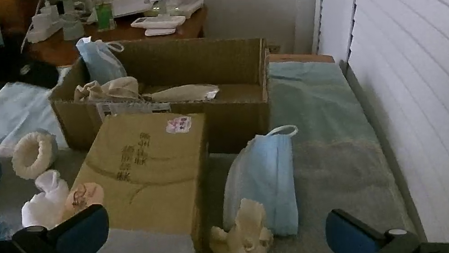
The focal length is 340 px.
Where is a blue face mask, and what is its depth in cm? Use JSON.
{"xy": [261, 173], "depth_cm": 26.3}
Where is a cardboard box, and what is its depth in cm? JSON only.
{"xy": [145, 161], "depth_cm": 24.5}
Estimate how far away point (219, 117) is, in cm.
30.5
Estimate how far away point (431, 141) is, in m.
0.249
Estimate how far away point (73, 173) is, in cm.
32.5
